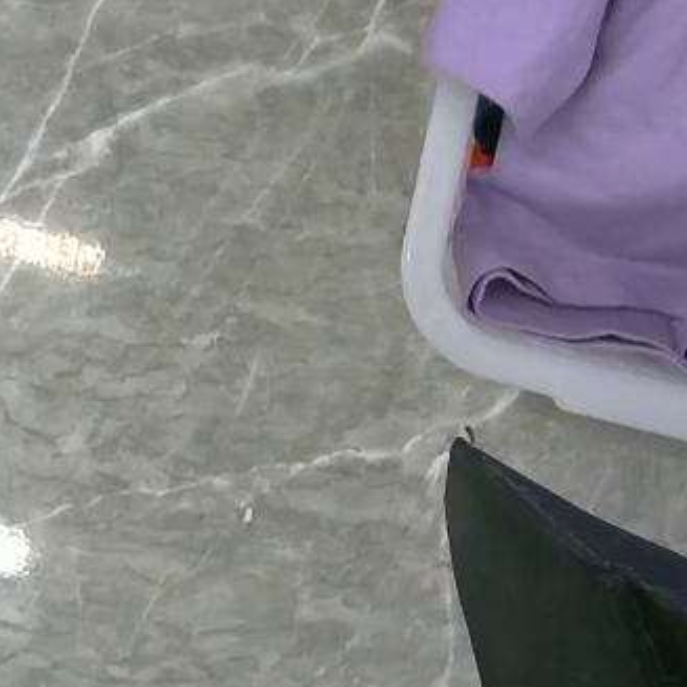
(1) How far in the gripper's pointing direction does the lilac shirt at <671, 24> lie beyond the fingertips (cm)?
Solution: 16.9
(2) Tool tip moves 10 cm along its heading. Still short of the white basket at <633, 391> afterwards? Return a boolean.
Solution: false
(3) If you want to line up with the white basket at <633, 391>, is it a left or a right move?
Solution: right
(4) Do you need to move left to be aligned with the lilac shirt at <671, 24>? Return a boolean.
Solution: false
